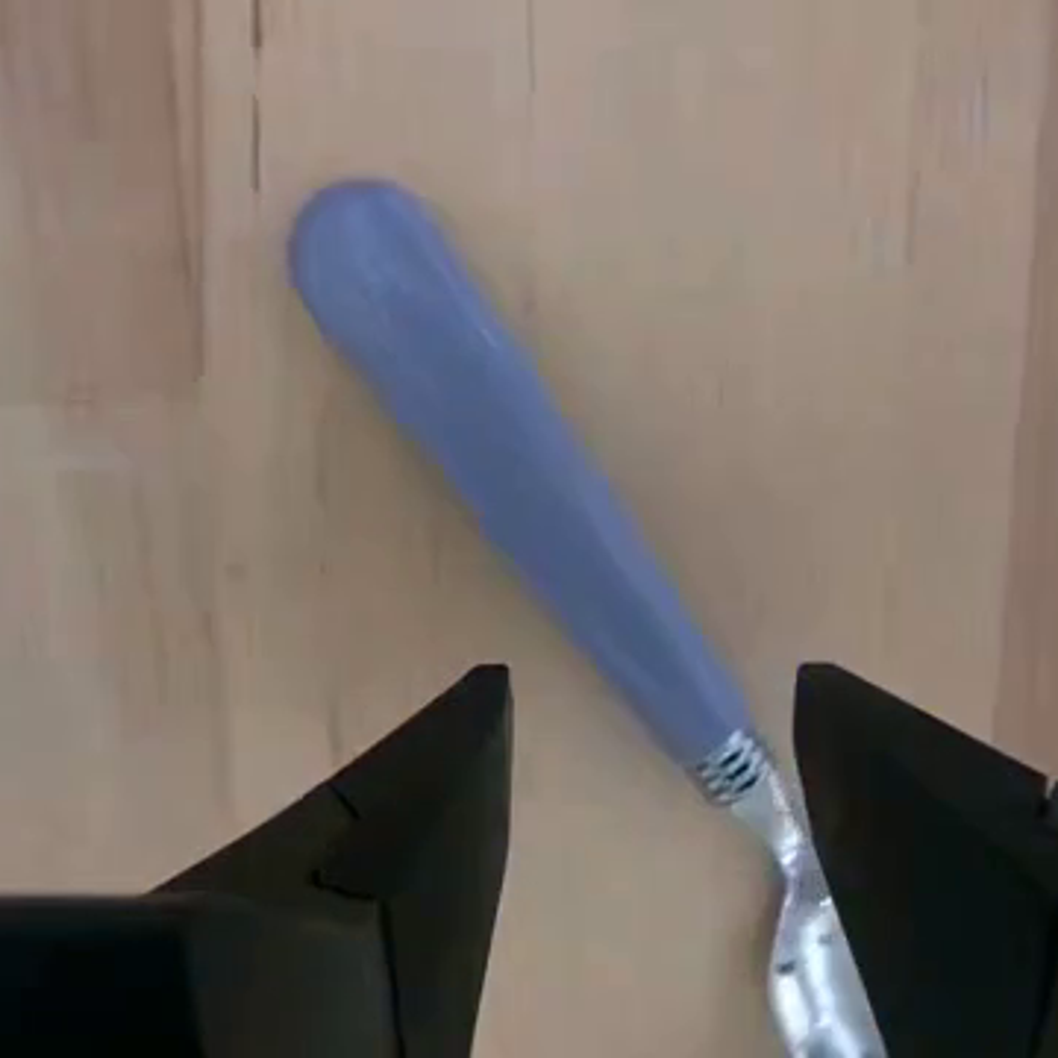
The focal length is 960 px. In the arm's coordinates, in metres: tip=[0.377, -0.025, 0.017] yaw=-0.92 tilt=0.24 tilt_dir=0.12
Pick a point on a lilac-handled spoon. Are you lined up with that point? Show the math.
Lilac-handled spoon: at (524, 530)
Spot straight below the gripper: (641, 649)
Gap right in the picture ~ -0.015 m
Gap up in the picture ~ 0.017 m
Picture right, in the arm's axes = (cos(yaw), sin(yaw)) = (cos(-0.92), sin(-0.92)) = (0.606, -0.796)
Picture up, in the arm's axes = (-sin(yaw), cos(yaw)) = (0.796, 0.606)
Move = gap right * picture right + gap up * picture up = -0.015 * (0.606, -0.796) + 0.017 * (0.796, 0.606) = (0.004, 0.022) m
Target = tip + move = (0.377, -0.025) + (0.004, 0.022) = (0.381, -0.003) m
Length of the move = sqrt(0.004**2 + 0.022**2) = 0.022 m
Lined up (within 0.02 m)? 0.022 >= 0.02, so no
